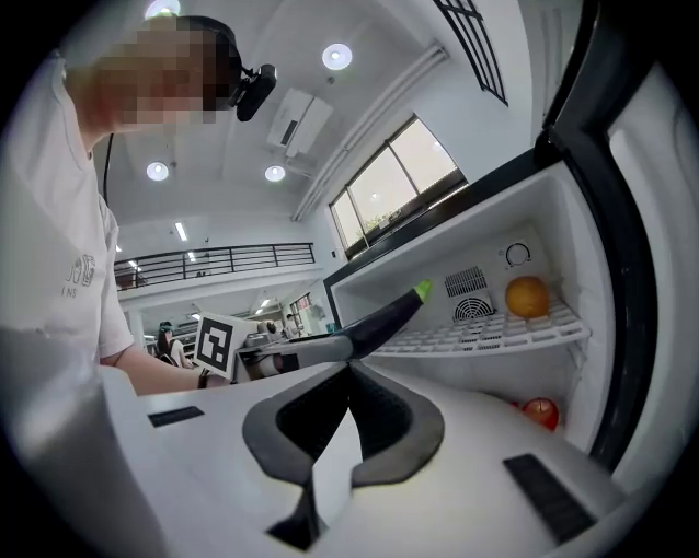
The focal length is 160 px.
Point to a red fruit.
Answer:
(539,413)

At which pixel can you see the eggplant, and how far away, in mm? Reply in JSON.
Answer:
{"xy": [378, 323], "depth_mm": 185}

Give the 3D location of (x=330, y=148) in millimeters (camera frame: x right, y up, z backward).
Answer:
(-492, 3334, -3556)

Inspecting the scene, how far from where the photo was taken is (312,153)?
12.346 feet

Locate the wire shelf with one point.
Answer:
(482, 332)

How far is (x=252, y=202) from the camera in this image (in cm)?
433.5

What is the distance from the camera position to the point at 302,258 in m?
5.100

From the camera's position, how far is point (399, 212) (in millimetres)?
3343

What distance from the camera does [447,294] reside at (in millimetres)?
346

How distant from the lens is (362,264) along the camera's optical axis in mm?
257

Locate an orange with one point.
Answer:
(528, 294)

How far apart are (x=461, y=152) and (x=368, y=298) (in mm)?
3177

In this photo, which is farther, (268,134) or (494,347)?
(268,134)

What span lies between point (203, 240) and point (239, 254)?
1.105 m

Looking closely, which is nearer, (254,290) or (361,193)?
(361,193)

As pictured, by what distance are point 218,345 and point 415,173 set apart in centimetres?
389.0

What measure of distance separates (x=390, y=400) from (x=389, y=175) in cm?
421.0

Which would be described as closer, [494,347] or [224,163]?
[494,347]

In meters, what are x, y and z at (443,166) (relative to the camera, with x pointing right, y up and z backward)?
(1.755, 2.112, -2.509)

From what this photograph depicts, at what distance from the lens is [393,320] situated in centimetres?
18.7

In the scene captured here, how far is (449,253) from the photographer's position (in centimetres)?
31.1
